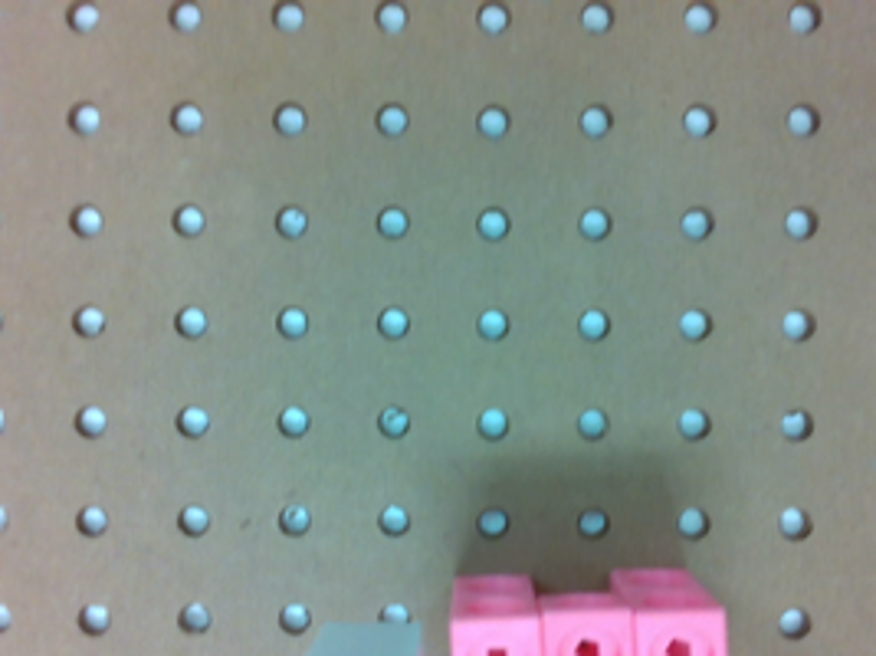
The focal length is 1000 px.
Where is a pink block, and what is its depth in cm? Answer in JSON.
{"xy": [588, 628], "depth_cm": 21.4}
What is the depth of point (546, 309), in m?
0.250
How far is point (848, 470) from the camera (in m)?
0.252
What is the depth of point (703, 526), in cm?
25.5
